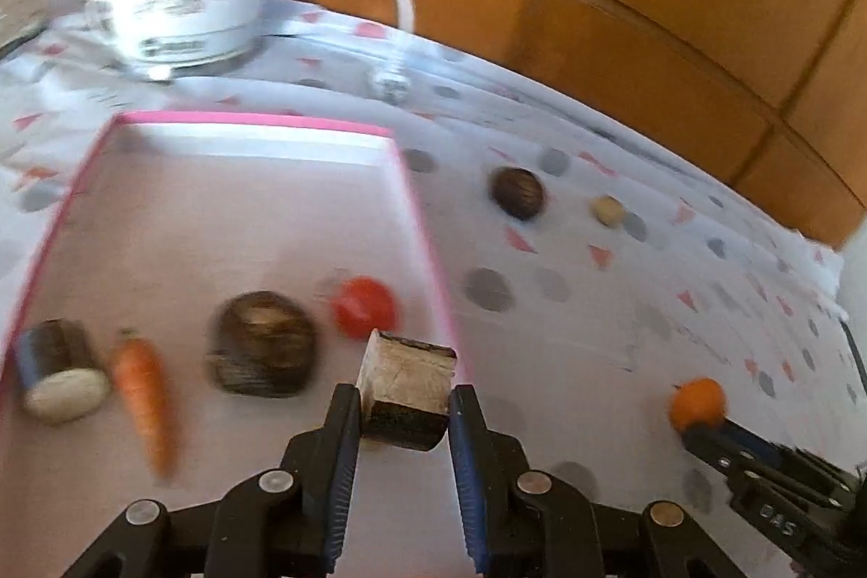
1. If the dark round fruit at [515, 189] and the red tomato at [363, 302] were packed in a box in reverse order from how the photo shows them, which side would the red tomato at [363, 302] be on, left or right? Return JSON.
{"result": "right"}
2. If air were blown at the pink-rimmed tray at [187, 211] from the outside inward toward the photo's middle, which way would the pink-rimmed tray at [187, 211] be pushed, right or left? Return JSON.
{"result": "right"}
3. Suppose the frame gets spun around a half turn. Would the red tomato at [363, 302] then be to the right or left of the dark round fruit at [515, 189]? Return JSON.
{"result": "right"}
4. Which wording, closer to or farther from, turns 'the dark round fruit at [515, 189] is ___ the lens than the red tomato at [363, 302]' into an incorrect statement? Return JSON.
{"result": "closer to"}
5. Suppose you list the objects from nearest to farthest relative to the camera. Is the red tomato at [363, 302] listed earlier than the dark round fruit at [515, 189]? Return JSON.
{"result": "yes"}
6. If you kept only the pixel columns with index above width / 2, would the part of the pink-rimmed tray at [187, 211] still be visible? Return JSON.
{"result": "no"}
